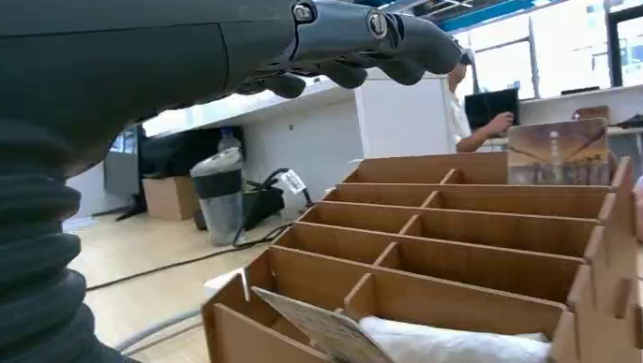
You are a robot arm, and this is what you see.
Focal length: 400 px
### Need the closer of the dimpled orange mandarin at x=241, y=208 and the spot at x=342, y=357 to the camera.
I can't spot any dimpled orange mandarin.

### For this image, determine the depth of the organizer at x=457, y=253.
About 20 centimeters.

